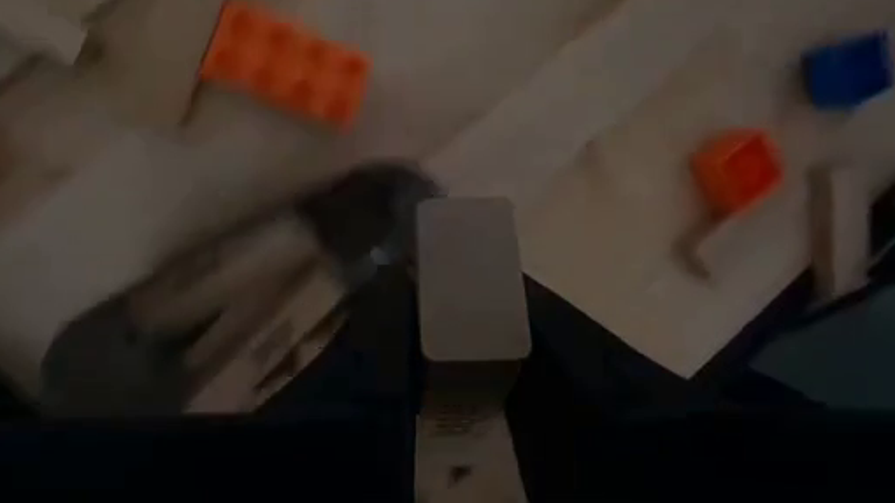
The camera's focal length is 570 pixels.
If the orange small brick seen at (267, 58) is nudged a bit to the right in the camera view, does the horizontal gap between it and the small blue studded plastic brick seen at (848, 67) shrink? Yes
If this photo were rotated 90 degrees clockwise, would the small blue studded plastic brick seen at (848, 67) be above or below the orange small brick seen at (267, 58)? Below
